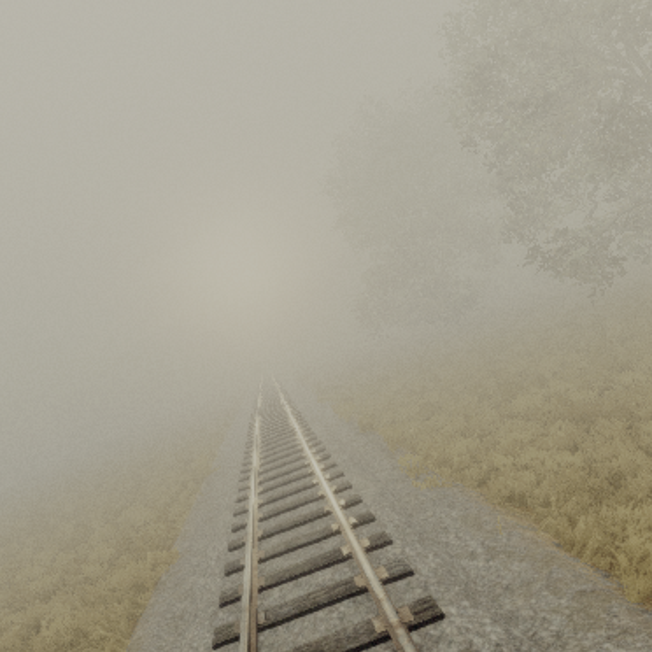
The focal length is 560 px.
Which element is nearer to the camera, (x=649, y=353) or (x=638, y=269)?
(x=649, y=353)

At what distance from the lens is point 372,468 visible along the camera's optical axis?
12.4m

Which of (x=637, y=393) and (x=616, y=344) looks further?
(x=616, y=344)

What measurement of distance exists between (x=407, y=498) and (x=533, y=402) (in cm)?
488

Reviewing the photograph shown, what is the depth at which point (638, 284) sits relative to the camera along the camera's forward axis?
2952 cm

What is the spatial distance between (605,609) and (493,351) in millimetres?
19694

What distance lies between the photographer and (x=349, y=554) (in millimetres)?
7641

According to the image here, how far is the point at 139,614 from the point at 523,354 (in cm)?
1512

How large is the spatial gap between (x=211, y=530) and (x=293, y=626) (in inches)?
237

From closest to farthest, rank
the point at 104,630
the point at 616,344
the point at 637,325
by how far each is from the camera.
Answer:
1. the point at 104,630
2. the point at 616,344
3. the point at 637,325

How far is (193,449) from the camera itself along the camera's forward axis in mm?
27105

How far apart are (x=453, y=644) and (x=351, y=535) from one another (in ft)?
9.19

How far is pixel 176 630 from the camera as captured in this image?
7472 millimetres

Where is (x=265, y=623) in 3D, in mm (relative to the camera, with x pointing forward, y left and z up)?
(6437, 748, -3493)

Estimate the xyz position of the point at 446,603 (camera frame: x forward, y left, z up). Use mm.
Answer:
(5826, -1160, -2824)

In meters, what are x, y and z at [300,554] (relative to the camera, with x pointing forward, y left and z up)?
(8.36, 0.44, -3.45)

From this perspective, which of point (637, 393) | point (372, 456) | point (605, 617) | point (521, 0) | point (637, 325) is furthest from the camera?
point (521, 0)

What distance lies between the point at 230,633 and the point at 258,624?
1.19 feet

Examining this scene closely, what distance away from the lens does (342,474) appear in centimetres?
1197

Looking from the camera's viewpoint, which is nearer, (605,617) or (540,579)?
(605,617)

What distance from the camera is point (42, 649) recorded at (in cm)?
826
